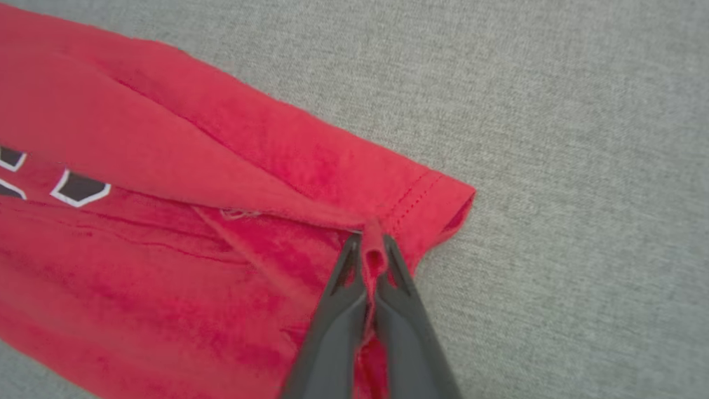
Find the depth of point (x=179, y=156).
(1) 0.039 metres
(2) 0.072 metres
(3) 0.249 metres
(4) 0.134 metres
(4)
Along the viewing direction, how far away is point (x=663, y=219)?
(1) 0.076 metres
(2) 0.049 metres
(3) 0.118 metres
(3)
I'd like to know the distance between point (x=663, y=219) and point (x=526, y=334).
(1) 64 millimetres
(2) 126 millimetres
(1)
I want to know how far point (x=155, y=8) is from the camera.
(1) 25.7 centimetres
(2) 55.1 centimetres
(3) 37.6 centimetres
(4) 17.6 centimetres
(4)
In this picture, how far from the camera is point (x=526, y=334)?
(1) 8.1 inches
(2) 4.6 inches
(2)
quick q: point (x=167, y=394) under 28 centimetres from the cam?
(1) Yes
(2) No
(1)
